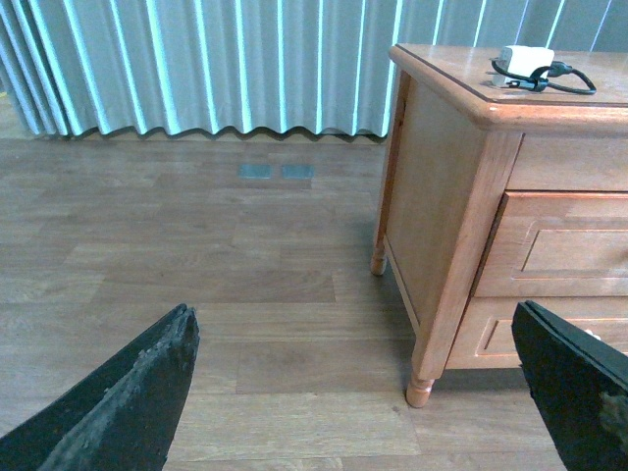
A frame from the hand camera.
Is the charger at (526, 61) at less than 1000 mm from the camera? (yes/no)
yes
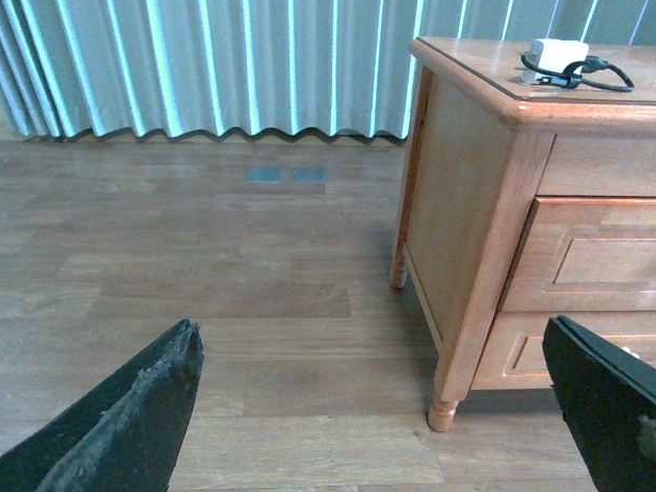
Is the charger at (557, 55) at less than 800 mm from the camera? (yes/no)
yes
